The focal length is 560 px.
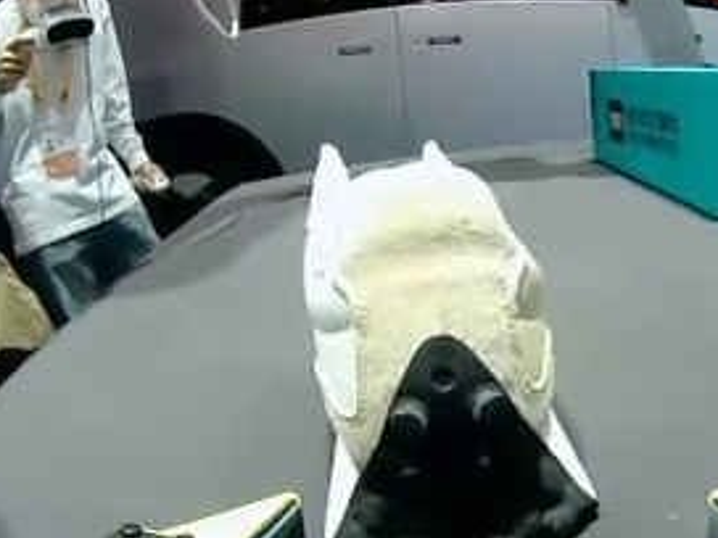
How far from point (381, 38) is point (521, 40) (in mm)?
661

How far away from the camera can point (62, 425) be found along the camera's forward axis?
0.306 meters

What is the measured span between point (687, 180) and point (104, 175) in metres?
1.391

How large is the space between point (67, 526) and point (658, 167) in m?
0.615

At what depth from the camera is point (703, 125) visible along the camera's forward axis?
1.415 feet

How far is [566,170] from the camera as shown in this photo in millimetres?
742

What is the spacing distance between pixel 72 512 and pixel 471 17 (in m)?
2.636

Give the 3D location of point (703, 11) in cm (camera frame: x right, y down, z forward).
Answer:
(168.8, -140.2, 229.4)

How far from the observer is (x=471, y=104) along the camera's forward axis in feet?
8.355

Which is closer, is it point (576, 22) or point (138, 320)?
point (138, 320)

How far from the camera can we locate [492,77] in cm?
250.2

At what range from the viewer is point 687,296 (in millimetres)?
305

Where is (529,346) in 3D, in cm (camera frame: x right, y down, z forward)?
(4.5, 2.1, 14.4)

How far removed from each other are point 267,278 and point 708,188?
41.0 cm

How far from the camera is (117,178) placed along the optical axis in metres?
1.452

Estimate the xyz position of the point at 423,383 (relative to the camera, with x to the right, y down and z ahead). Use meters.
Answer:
(0.015, 0.027, 0.132)

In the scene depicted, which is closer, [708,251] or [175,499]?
[175,499]

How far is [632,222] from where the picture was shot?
1.527 feet

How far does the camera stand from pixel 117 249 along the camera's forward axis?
148.5 cm

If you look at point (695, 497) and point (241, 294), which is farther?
point (241, 294)

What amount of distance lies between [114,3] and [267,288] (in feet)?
9.090

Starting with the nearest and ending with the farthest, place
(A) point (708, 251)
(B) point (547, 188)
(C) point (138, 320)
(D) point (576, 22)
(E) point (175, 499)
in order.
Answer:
(E) point (175, 499), (A) point (708, 251), (C) point (138, 320), (B) point (547, 188), (D) point (576, 22)

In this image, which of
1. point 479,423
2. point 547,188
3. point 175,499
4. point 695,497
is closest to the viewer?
point 479,423
